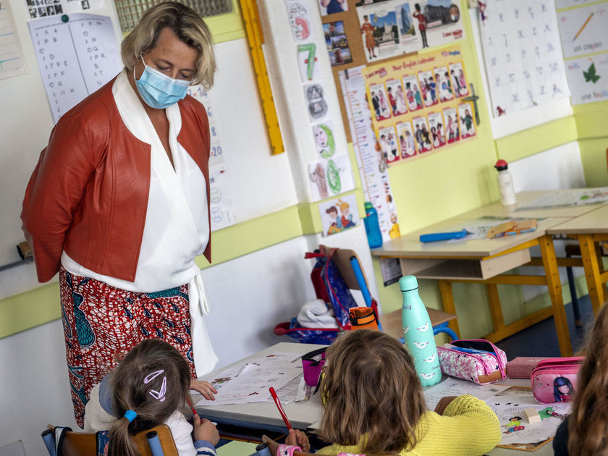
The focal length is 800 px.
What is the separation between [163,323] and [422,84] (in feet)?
7.49

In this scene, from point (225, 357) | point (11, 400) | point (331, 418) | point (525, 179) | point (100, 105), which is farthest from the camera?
point (525, 179)

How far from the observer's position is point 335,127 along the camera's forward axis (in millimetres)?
3695

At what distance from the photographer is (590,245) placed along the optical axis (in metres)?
3.38

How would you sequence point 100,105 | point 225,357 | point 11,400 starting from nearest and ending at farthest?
1. point 100,105
2. point 11,400
3. point 225,357

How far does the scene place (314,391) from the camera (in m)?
2.13

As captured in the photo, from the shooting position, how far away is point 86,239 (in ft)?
7.46

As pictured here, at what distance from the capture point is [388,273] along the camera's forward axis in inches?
154

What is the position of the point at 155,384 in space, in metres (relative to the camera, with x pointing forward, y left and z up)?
(1.81, 0.33, -0.35)

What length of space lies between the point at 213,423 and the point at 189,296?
52 cm

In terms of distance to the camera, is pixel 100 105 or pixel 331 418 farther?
pixel 100 105

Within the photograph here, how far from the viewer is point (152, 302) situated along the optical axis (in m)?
2.35

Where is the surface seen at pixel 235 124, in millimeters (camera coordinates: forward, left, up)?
(3493, 299, 451)

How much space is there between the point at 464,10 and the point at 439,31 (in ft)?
0.78

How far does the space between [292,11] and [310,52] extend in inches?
7.7

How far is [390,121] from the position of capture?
4011 millimetres

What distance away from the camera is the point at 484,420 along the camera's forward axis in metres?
1.59

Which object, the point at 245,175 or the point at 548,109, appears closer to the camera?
the point at 245,175

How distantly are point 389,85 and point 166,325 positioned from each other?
2.10 metres

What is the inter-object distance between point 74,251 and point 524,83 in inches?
124

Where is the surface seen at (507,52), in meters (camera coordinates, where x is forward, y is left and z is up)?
(4.52, -1.16, 1.00)

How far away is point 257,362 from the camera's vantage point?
2537mm

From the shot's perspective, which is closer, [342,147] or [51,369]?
[51,369]
